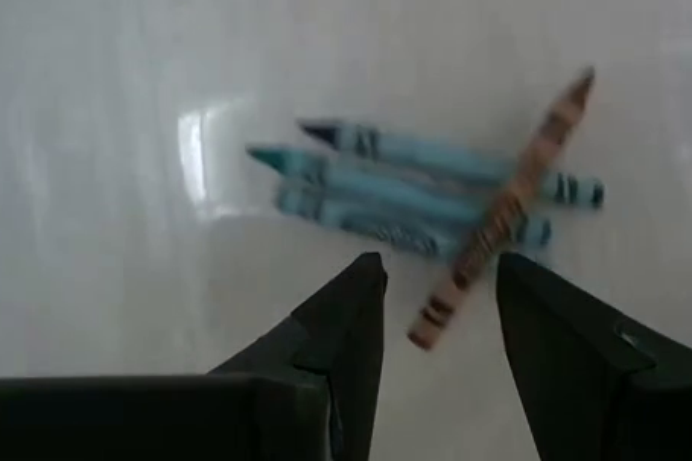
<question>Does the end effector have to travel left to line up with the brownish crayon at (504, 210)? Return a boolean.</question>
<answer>false</answer>
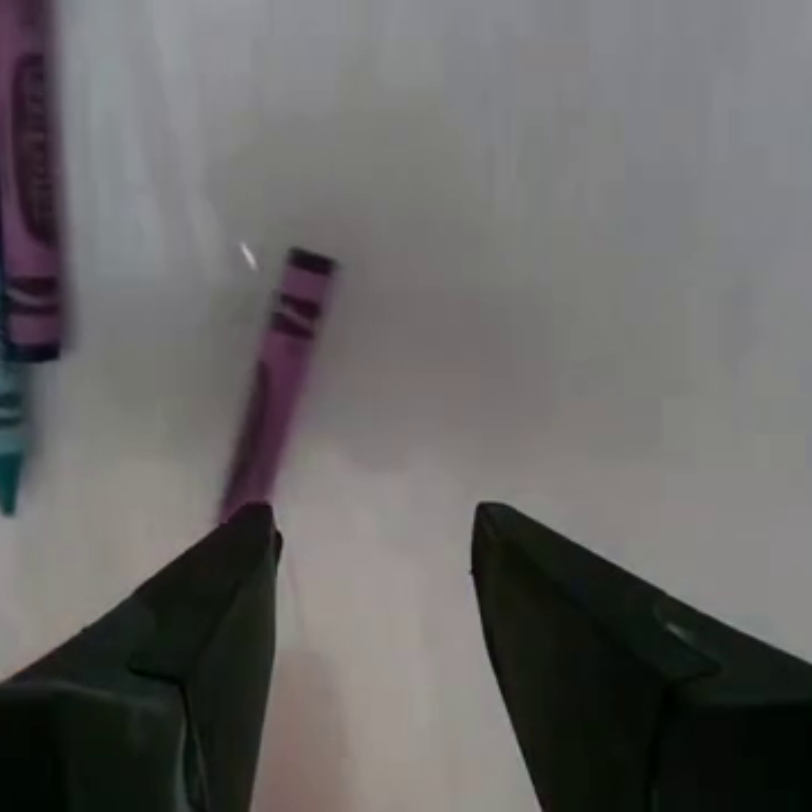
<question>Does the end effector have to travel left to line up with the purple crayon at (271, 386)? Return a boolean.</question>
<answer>true</answer>
